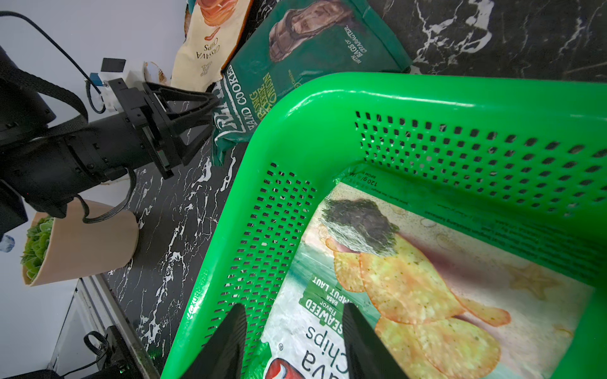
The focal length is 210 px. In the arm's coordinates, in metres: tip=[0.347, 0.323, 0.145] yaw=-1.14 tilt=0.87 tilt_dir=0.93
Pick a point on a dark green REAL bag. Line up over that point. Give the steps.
Dark green REAL bag: pixel (317, 38)
Going straight down, the gripper lands at: (355, 285)
Offset right in the picture: about -0.025 m
Offset up in the picture: about 0.259 m
Picture right, in the arm's axes = (cos(yaw), sin(yaw)) = (cos(-1.14), sin(-1.14)) = (0.418, -0.909)
Picture up, in the arm's axes = (-sin(yaw), cos(yaw)) = (0.909, 0.418)
Move = offset right * picture right + offset up * picture up = -0.025 * (0.418, -0.909) + 0.259 * (0.909, 0.418) = (0.225, 0.131) m
New position = tip + move = (0.347, 0.323) + (0.225, 0.131) = (0.572, 0.454) m
Distance to move = sqrt(0.225^2 + 0.131^2) = 0.260 m
Lined up before the move (within 0.02 m)? 0.260 >= 0.02, so no
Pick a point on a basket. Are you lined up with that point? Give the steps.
Basket: pixel (496, 145)
Going straight down, the gripper lands at: (355, 285)
Offset right in the picture: about 0.094 m
Offset up in the picture: about 0.077 m
Picture right, in the arm's axes = (cos(yaw), sin(yaw)) = (cos(-1.14), sin(-1.14)) = (0.418, -0.909)
Picture up, in the arm's axes = (-sin(yaw), cos(yaw)) = (0.909, 0.418)
Move = offset right * picture right + offset up * picture up = 0.094 * (0.418, -0.909) + 0.077 * (0.909, 0.418) = (0.109, -0.053) m
New position = tip + move = (0.347, 0.323) + (0.109, -0.053) = (0.456, 0.270) m
Distance to move = sqrt(0.109^2 + (-0.053)^2) = 0.121 m
Lined up (within 0.02 m)? 0.121 >= 0.02, so no
